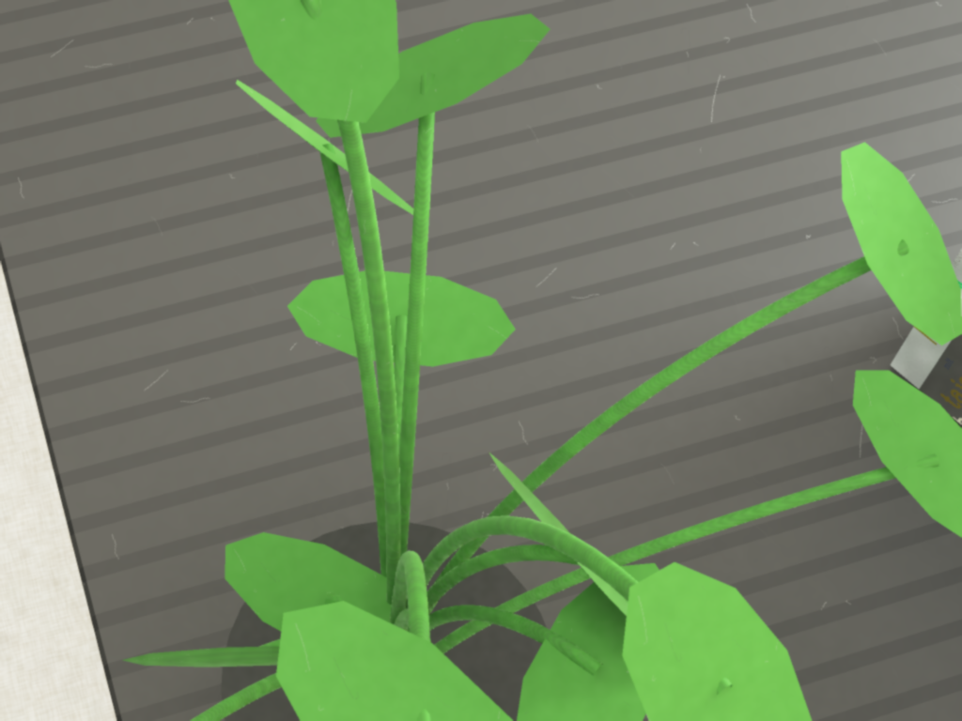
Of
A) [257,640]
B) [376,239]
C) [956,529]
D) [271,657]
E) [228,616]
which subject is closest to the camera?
[376,239]

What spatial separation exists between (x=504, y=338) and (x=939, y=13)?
0.36 meters

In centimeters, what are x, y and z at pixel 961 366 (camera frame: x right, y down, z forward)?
(18.6, 0.2, 73.0)

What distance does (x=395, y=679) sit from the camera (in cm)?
34.9

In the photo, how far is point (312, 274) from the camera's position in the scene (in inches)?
30.25

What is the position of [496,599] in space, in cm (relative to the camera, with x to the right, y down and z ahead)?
(0.5, 7.8, 61.3)

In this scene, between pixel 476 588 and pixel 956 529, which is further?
pixel 476 588

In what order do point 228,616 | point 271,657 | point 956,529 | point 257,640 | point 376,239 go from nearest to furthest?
point 376,239, point 271,657, point 956,529, point 257,640, point 228,616

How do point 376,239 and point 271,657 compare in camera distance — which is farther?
point 271,657

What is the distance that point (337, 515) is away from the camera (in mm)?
724

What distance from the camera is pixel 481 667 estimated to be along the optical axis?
603 mm

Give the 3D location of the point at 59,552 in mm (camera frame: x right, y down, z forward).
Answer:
(-323, 147, 1446)

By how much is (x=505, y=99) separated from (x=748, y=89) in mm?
107

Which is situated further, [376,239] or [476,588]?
[476,588]

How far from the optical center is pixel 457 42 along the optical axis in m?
0.47

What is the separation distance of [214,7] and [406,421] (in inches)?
15.36

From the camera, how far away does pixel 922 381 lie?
75.8cm

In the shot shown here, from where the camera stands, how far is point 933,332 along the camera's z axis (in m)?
0.48

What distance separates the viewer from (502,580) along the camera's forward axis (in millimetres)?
616

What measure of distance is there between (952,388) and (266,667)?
306mm

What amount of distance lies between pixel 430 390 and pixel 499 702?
0.596 feet

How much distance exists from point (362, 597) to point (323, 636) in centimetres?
18.9

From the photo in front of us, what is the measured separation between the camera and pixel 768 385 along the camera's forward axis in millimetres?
760
